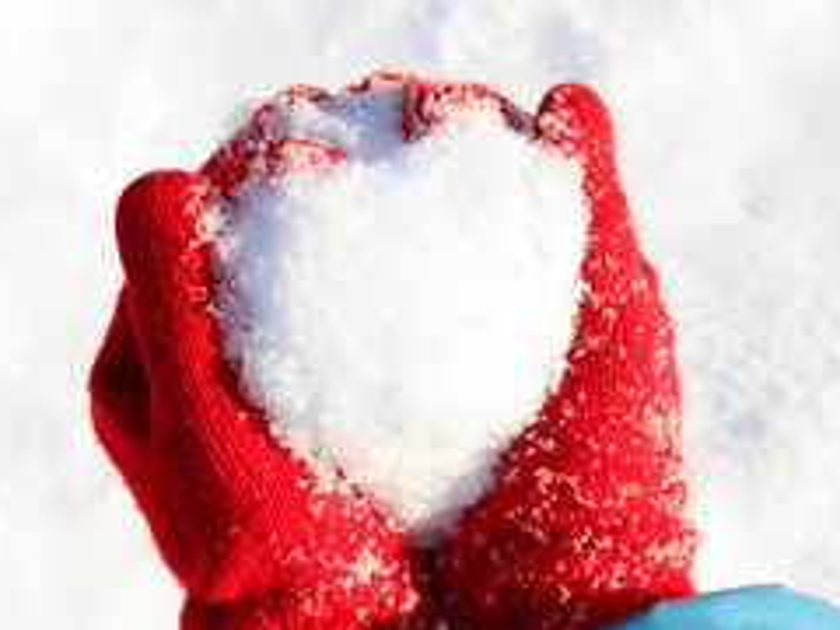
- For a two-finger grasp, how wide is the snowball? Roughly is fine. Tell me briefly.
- Maybe 94 millimetres.
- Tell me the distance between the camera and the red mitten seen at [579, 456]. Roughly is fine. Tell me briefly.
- About 541 millimetres.
